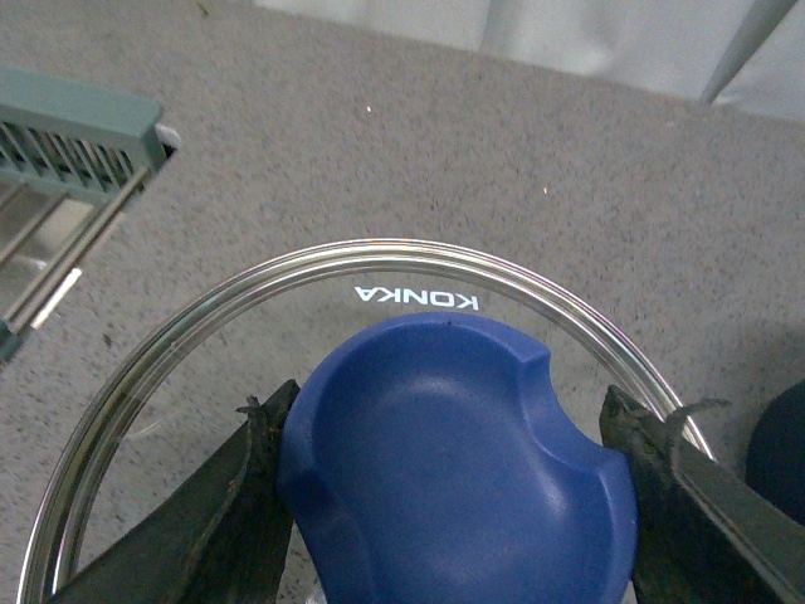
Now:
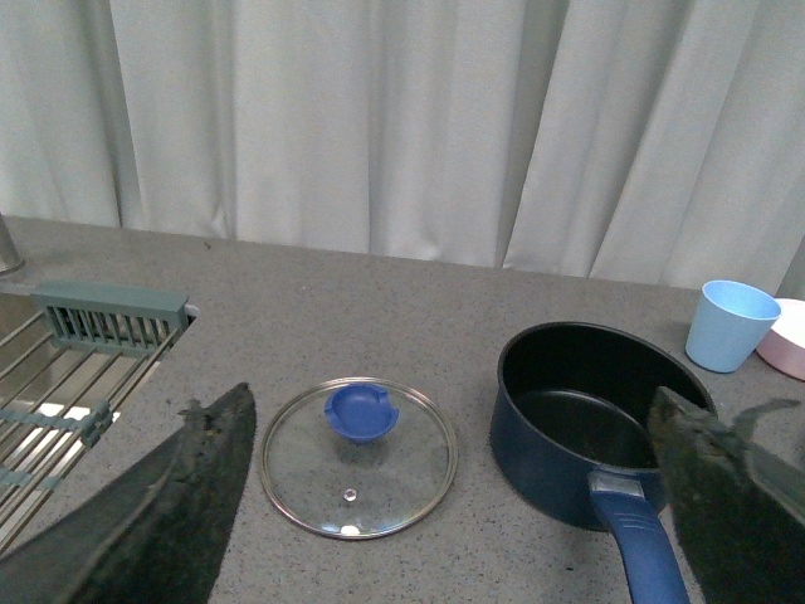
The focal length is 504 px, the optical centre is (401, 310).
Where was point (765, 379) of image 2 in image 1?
out of view
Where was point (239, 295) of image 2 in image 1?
[254, 113]
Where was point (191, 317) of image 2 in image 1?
[169, 149]
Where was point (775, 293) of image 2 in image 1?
out of view
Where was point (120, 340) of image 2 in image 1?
[58, 170]
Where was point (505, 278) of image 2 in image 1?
[721, 125]
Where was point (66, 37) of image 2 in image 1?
out of view
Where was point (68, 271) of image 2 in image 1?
out of view
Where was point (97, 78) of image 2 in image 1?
out of view
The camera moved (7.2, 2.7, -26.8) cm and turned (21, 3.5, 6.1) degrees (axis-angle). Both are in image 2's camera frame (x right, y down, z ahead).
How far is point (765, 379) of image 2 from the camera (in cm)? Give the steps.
Same point in image 1: out of view, so can't triangulate
Estimated depth ~ 55.6 cm
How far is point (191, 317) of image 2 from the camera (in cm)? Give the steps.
Same point in image 1: (169, 149)
Lens distortion: small
Corrected for the turn = (169, 149) rotated by (-21, -3.5, -6.1) degrees = (134, 363)
Shift in x = 134 - 191 = -57 px
Pixels from centre = 134 - 401 = -267 px
Depth = (focal length * move right - pixels from centre * move ahead) / shift = (504 * 7.2 - (-267) * (-26.8)) / (-57) = (3628.8 - 7155.6) / (-57) = -3526.8 / (-57) = 61.9 cm
